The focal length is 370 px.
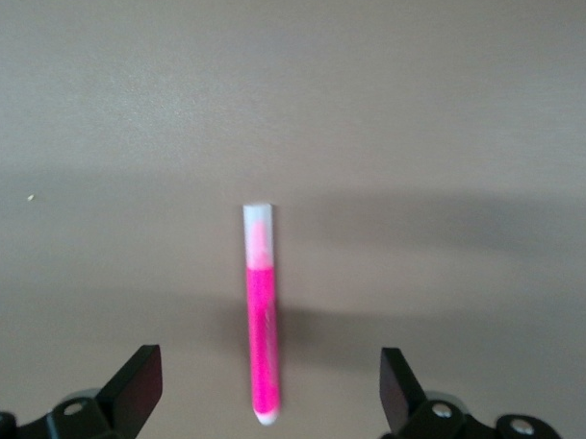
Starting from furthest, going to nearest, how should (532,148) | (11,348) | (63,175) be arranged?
(11,348) > (63,175) > (532,148)

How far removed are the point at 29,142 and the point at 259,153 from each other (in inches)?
5.35

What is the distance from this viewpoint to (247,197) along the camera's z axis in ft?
0.692

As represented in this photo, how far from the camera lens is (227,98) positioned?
7.99 inches

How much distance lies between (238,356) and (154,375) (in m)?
0.089

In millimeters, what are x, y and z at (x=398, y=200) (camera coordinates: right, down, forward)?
(58, -11, 203)

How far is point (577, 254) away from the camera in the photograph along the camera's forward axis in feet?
0.652

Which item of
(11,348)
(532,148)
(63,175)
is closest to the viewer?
(532,148)

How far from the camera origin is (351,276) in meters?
0.212

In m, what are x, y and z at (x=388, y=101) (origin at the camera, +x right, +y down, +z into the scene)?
(0.050, -0.062, 0.195)

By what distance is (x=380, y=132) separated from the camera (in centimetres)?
19.8

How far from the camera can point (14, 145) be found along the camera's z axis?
0.219 m

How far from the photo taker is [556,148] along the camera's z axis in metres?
0.191

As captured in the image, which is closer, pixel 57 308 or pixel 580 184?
pixel 580 184

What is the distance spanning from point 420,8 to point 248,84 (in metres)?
0.096

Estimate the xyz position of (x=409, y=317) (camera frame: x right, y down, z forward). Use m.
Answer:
(0.067, 0.057, 0.213)

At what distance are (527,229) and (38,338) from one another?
302 mm

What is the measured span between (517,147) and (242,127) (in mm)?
147

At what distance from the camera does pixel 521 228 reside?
0.654ft

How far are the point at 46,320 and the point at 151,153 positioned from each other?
0.129m

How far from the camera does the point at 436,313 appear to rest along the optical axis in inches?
8.32

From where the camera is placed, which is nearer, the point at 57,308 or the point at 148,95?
the point at 148,95

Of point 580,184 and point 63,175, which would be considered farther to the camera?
point 63,175
